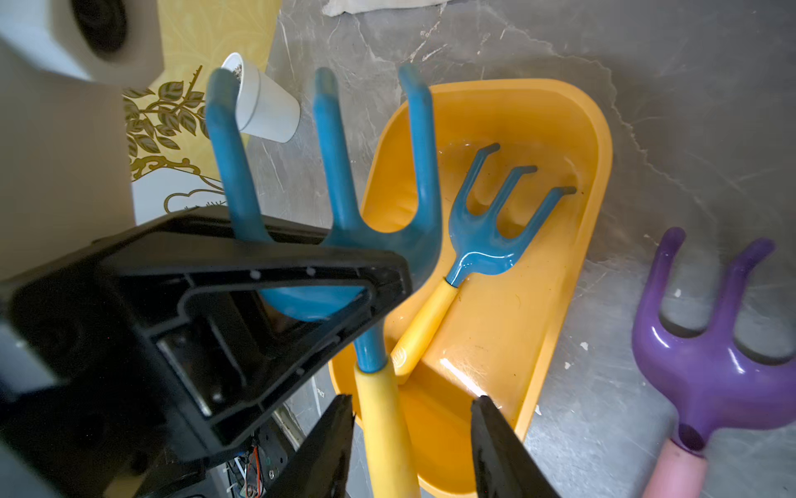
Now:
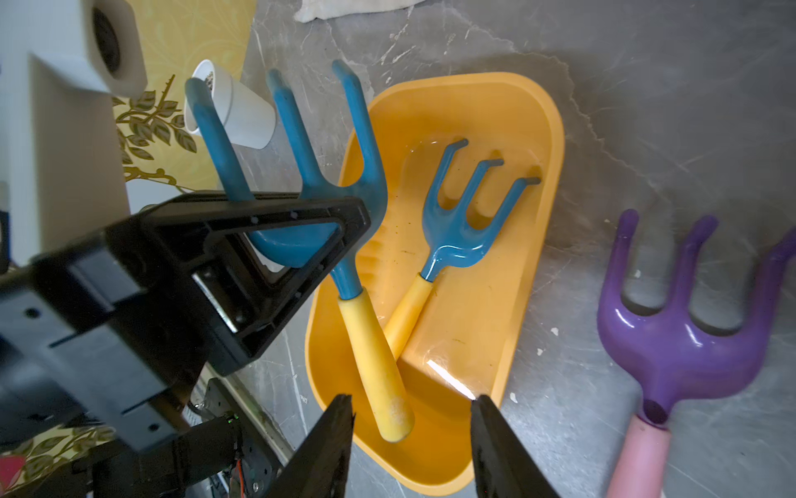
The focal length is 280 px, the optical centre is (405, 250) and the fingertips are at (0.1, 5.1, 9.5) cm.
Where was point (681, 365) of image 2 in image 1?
[721, 391]
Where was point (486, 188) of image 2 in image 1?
[518, 195]
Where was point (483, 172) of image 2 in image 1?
[516, 179]
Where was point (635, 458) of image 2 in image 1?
[667, 483]
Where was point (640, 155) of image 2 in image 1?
[687, 168]
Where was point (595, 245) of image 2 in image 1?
[633, 260]
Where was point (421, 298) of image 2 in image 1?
[445, 304]
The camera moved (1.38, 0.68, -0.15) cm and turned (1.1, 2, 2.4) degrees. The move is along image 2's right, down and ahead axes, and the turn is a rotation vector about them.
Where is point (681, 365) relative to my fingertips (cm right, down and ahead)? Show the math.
Same point in image 1: (721, 391)
Lens distortion: small
Corrected for the turn = (721, 391) rotated by (-1.1, -2, -2.4) degrees = (708, 379)
Disparity in x = 708 − 681 = 27 px
Pixels from centre = 708 − 405 = 303 px
Depth = (focal length × move right − pixels from centre × move ahead) ÷ disparity = (280 × 1.38 − 303 × (-0.15)) ÷ 27 = (386.4 − (-45.45)) ÷ 27 = 431.85 ÷ 27 = 16.0 cm
Right of the camera ≈ 15.8 cm
Down from the camera ≈ 6.2 cm
From the fingertips = (right, down, depth) − fingertips = (15.8, 6.2, 16.0) − (0.1, 5.1, 9.5) = (15.7, 1.1, 6.5) cm
Between the fingers? no
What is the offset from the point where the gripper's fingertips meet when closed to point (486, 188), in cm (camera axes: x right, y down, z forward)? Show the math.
Same point in image 1: (518, 195)
Lens distortion: small
Corrected for the turn = (518, 195) rotated by (-1.1, -2, -2.4) degrees = (504, 197)
Disparity in x = 504 − 486 = 18 px
Pixels from centre = 504 − 405 = 99 px
Depth = (focal length × move right − pixels from centre × move ahead) ÷ disparity = (280 × 1.38 − 99 × (-0.15)) ÷ 18 = (386.4 − (-14.85)) ÷ 18 = 401.25 ÷ 18 = 22.3 cm
Right of the camera ≈ 6.4 cm
Down from the camera ≈ -4.6 cm
From the fingertips = (right, down, depth) − fingertips = (6.4, -4.6, 22.3) − (0.1, 5.1, 9.5) = (6.3, -9.7, 12.8) cm
Between the fingers? no
